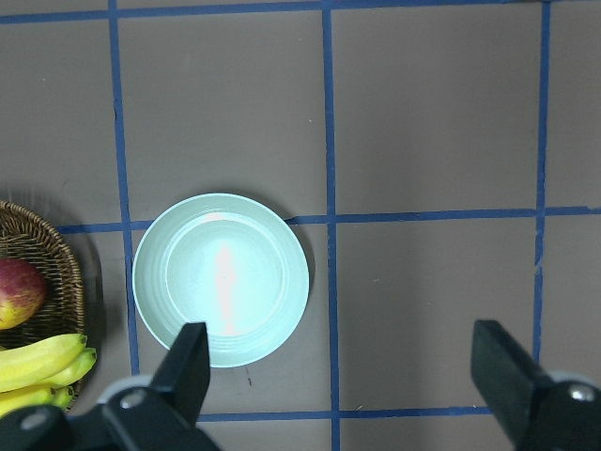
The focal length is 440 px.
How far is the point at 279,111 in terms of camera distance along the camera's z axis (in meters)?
0.499

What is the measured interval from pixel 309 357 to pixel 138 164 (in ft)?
0.990

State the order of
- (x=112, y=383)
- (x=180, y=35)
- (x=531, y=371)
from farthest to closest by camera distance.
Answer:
(x=112, y=383) → (x=180, y=35) → (x=531, y=371)

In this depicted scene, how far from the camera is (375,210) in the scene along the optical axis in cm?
50.8

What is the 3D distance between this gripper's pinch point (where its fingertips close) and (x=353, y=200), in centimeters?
35.6

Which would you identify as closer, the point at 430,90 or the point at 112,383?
the point at 430,90

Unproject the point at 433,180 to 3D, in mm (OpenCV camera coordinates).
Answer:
(143, -49, 503)

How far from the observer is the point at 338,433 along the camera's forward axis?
0.533 meters

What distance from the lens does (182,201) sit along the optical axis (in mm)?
489

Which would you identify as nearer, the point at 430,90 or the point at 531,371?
the point at 531,371

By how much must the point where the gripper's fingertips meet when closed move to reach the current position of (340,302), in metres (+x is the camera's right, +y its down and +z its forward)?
(0.026, 0.053, 0.359)

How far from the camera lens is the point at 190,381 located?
122mm

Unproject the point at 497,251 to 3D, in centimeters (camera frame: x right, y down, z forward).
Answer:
(21.9, 3.2, 50.9)

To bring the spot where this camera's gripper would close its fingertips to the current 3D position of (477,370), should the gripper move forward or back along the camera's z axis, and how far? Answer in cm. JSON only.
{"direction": "back", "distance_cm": 1.8}

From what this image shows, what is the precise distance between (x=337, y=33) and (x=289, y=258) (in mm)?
259

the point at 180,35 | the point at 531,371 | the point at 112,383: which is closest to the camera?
the point at 531,371

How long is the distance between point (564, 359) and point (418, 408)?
7.21 inches

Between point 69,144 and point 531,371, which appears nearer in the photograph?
point 531,371

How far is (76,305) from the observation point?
1.613ft

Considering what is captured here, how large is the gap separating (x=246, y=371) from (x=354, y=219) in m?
0.224

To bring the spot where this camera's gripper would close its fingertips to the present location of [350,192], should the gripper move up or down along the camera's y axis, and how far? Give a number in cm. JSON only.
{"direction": "up", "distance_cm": 7.5}

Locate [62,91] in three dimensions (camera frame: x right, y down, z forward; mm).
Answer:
(-281, -151, 500)

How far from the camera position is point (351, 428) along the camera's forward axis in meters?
0.532

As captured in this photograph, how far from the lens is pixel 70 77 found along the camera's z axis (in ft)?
1.635

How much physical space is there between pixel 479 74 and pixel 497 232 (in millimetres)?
180

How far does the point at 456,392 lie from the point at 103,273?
44.4 cm

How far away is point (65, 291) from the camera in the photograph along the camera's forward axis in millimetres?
506
